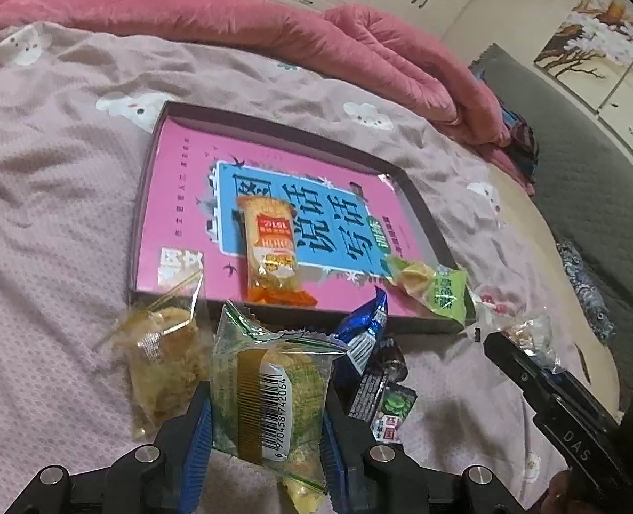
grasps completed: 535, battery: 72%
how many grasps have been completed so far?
535 grasps have been completed so far.
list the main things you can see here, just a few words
gripper, wrapped snacks, shallow box, bedspread, pink quilt
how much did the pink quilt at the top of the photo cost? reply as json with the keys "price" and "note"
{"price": null, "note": "can't tell the price from a photo"}
What depth would a depth sensor at the camera report for the green-wrapped cake packet near column 270, row 394?
3.4 in
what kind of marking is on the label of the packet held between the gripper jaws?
it has a black and white barcode with numbers beside it.
What's the camera's distance to the surface at column 422, row 424?
8.7 in
